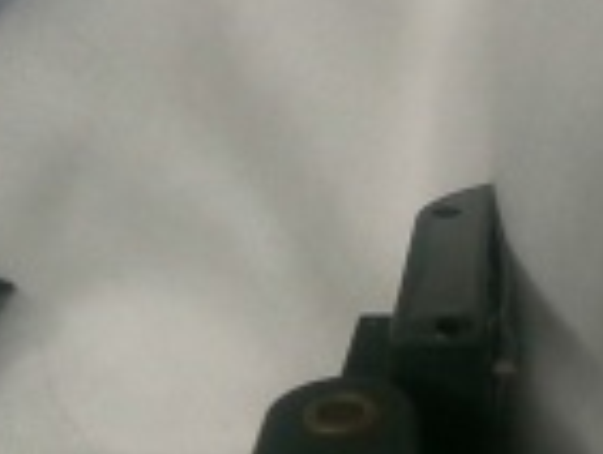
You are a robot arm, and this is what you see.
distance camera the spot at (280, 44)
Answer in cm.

9.9

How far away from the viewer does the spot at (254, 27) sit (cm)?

10.1

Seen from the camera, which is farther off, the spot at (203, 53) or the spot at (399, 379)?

spot at (203, 53)

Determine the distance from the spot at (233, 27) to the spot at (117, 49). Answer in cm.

1.4

